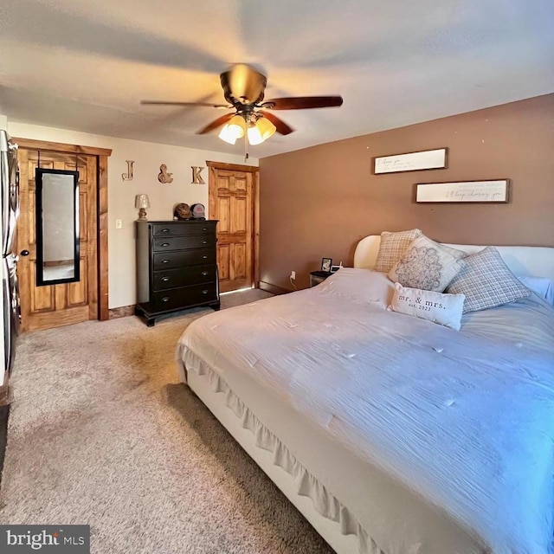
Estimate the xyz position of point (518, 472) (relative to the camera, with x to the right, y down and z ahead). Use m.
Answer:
(0.66, 0.54, 0.92)

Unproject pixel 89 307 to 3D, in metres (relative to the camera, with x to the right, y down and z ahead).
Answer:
(-2.30, 0.38, 4.07)

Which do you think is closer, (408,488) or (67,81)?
(408,488)

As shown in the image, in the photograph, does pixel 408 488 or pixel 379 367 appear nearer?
pixel 408 488

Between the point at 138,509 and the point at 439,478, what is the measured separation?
1.33 metres

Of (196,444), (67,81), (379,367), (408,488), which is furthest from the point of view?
(67,81)

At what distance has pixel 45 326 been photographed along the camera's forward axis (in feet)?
12.4

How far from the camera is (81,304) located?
4.04 meters

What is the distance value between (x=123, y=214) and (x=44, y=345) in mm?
1723

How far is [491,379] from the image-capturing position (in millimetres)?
1407

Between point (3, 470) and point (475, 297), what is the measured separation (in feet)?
9.73

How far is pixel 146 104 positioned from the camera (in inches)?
107

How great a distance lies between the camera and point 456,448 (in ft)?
3.30

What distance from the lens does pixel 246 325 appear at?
6.82ft

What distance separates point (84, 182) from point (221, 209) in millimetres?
1841

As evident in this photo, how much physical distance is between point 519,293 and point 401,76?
1.64 meters

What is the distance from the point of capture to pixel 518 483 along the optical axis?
2.90 feet

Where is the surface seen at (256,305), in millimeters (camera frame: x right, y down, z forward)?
(-154, 213, 2521)

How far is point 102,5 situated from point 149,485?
2251 millimetres

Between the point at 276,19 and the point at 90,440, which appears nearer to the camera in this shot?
the point at 276,19

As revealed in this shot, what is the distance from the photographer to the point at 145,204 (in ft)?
13.6

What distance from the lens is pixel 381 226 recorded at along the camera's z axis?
3633mm

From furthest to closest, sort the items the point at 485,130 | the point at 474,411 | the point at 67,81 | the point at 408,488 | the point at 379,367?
the point at 485,130
the point at 67,81
the point at 379,367
the point at 474,411
the point at 408,488
